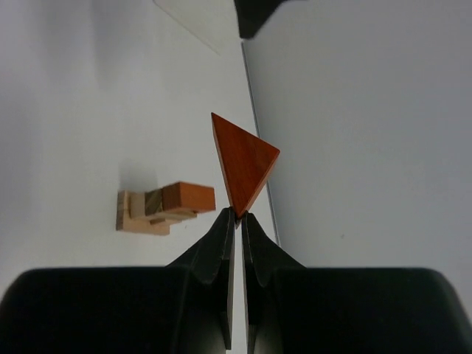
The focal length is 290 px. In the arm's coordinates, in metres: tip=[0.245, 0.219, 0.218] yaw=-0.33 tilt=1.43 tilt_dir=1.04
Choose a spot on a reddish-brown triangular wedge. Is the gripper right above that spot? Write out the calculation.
Reddish-brown triangular wedge: pixel (242, 162)
Spot straight below the gripper: (32, 271)
Offset right in the image ≈ -0.013 m (as if seen from straight overhead; perspective puts the point's pixel right of the landing spot)
Offset up in the image ≈ 0.024 m
Image right, in the arm's axes = (cos(yaw), sin(yaw)) = (cos(-0.33), sin(-0.33)) = (0.946, -0.324)
Image up, in the arm's axes = (-sin(yaw), cos(yaw)) = (0.324, 0.946)
Move = offset right × image right + offset up × image up = -0.013 × (0.946, -0.324) + 0.024 × (0.324, 0.946) = (-0.005, 0.027) m
New position = tip + move = (0.245, 0.219) + (-0.005, 0.027) = (0.240, 0.246) m
Distance to move = √((-0.005)² + 0.027²) = 0.027 m
Lined up (within 0.02 m)? 0.027 ≥ 0.02, so no
